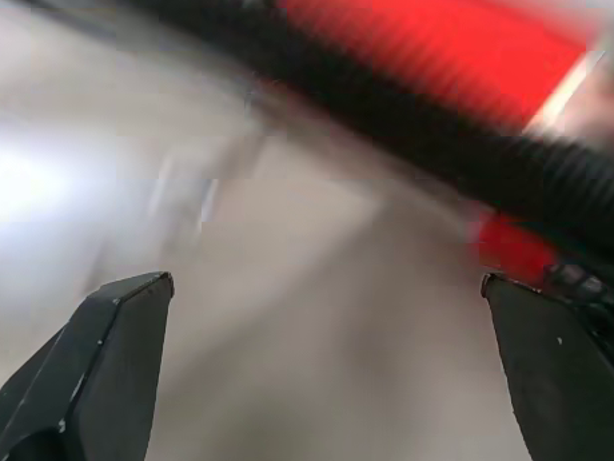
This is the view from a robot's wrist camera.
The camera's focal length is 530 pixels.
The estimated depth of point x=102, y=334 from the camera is 7 cm.
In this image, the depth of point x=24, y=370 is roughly 7 cm.
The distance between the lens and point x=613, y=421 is 7 cm.
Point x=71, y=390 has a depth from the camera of 6 cm.
